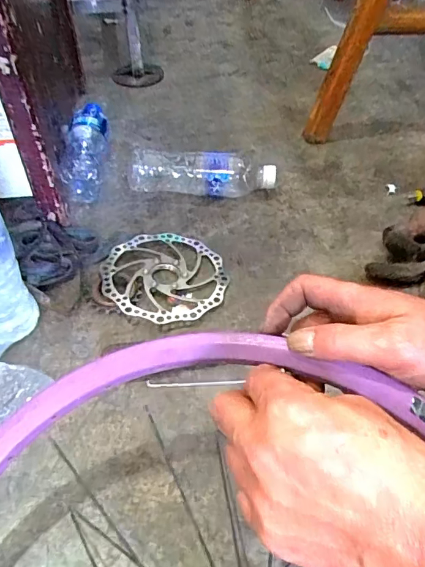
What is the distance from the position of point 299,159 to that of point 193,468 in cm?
53.4

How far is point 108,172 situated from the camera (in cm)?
69.9

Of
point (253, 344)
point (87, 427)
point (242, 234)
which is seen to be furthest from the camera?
point (242, 234)

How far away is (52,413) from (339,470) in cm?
20.3

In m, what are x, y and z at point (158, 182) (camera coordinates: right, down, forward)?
(-0.081, -0.151, 0.675)

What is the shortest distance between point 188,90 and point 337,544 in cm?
88.0

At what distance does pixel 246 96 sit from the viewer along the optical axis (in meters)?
0.885

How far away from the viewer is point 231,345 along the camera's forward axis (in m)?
0.307

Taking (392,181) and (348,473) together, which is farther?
(392,181)

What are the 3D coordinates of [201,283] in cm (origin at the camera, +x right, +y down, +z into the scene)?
(-1.3, 0.0, 55.1)

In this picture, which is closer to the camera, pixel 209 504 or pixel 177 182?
pixel 209 504

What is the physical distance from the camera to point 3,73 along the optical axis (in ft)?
1.470

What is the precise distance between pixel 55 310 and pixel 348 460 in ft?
1.291

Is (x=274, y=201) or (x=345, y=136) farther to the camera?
(x=345, y=136)

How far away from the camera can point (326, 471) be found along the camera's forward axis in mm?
206

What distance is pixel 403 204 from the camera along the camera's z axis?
66.9 cm

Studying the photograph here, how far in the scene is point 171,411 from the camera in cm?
44.2

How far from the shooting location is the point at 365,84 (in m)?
0.936

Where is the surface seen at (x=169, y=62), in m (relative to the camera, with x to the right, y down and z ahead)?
(-0.093, -0.485, 0.986)

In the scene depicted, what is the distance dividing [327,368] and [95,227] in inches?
16.52

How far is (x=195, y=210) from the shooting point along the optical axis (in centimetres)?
65.1

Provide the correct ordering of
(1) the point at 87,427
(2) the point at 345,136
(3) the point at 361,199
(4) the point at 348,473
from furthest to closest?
(2) the point at 345,136 > (3) the point at 361,199 > (1) the point at 87,427 > (4) the point at 348,473

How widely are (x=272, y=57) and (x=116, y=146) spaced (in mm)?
510
